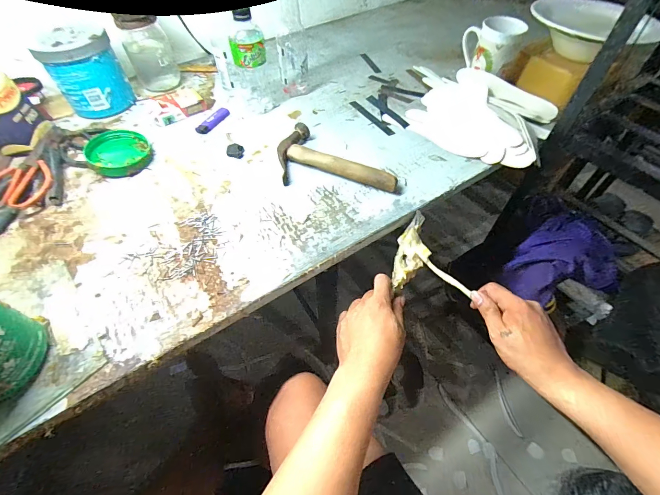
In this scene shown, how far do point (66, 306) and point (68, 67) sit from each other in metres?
0.414

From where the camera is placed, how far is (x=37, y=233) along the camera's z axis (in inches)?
18.28

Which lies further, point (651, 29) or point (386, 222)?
point (651, 29)

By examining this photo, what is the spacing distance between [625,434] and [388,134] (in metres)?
0.510

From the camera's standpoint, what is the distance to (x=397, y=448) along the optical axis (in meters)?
0.835

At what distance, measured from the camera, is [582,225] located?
68.4cm

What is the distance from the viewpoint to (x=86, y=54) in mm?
540

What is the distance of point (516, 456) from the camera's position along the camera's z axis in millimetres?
854

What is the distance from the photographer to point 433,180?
0.529m

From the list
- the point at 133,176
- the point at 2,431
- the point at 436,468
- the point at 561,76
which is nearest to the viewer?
the point at 2,431

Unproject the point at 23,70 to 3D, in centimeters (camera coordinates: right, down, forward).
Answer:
(-55.6, -32.2, 59.4)

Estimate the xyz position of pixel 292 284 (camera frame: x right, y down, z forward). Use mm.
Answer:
(-49, 48, 426)

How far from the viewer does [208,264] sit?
43.6cm

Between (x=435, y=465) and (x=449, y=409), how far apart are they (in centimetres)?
14.3

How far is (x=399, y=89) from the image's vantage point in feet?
2.232

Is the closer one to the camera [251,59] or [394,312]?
[394,312]

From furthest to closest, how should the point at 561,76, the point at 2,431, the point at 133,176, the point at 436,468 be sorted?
the point at 436,468 → the point at 561,76 → the point at 133,176 → the point at 2,431

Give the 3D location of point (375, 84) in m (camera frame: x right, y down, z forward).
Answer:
(0.097, -0.348, 0.697)

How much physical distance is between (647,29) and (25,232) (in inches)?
41.50

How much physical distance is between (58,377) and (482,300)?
0.499 m

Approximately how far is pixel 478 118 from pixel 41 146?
0.747 m

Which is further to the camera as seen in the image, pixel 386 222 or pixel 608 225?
pixel 608 225

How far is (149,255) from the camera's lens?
44.6cm
